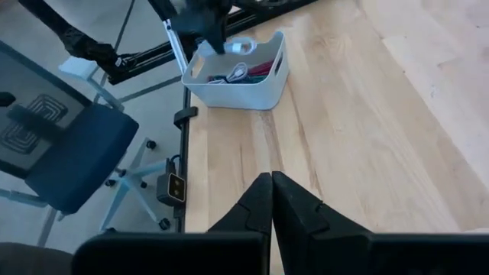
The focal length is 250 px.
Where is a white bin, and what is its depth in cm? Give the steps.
Pixel: (255, 96)
Endpoints: (188, 87), (288, 67)
Span in the image = √((288 − 188)² + (87 − 67)²) = 102 px
True span ≈ 20.1 cm
Depth = focal length × true span / span in the image = 250 × 20.1 / 102 = 49.3 cm
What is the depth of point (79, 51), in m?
0.644
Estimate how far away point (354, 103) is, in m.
0.419
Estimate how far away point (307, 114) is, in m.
0.445
